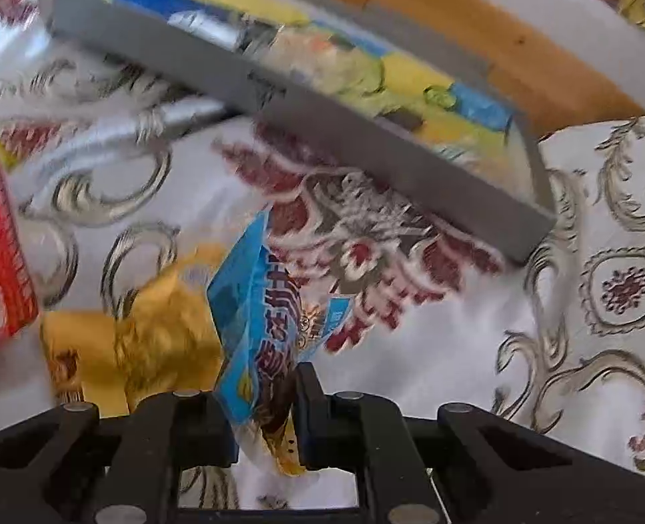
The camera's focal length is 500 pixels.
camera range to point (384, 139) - 268 mm
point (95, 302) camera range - 199 mm
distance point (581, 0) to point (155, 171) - 516 mm
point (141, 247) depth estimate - 211 mm
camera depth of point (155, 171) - 231 mm
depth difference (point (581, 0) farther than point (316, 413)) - 360 mm
